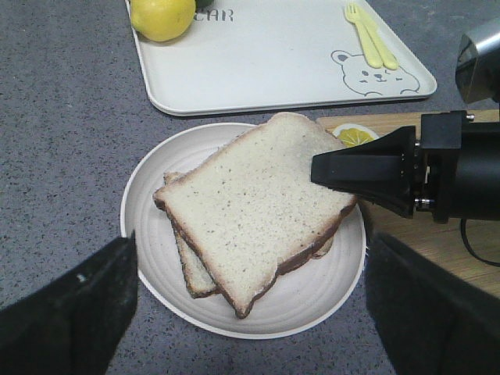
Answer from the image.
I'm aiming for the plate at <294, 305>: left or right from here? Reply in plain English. Aligning the TCP with the plate at <294, 305> requires a shift to the right.
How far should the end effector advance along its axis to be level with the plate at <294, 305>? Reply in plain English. To be level with the plate at <294, 305>, the gripper must still advance 5.6 in.
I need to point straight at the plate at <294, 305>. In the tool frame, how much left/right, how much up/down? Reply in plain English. To center the plate at <294, 305> on the tool axis, the gripper moves 1.4 in right and 4.9 in down.
